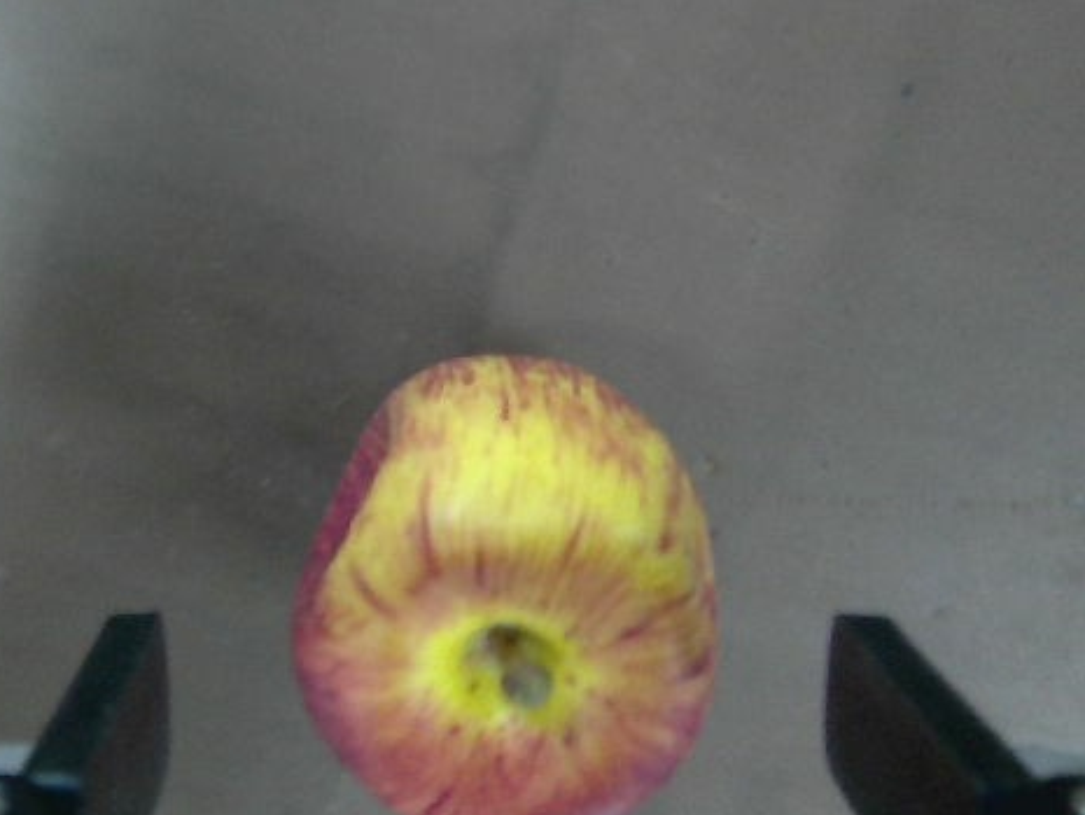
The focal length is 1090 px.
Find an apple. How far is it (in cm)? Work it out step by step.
Pixel: (505, 605)
Edges: (297, 601), (715, 601)
Apparent span = 715 - 297 = 418 px
Actual span ≈ 5.7 cm
Depth = focal length * actual span / apparent span = 1090 * 5.7 / 418 = 14.9 cm
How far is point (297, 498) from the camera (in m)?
0.20
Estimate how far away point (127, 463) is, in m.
0.20
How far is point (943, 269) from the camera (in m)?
0.19
